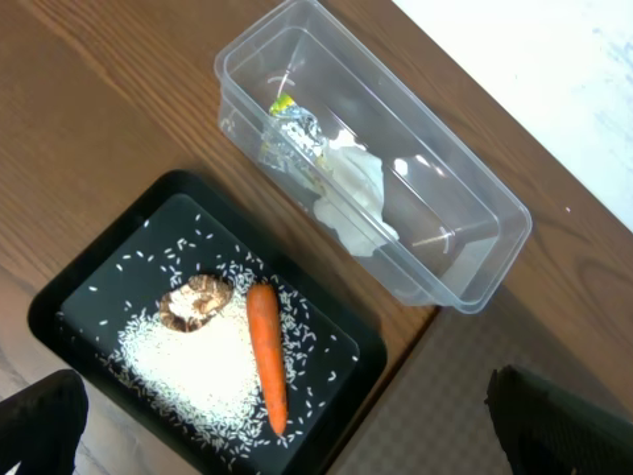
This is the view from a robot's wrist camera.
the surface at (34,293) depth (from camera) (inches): 14
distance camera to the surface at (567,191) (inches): 23
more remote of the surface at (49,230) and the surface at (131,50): surface at (131,50)
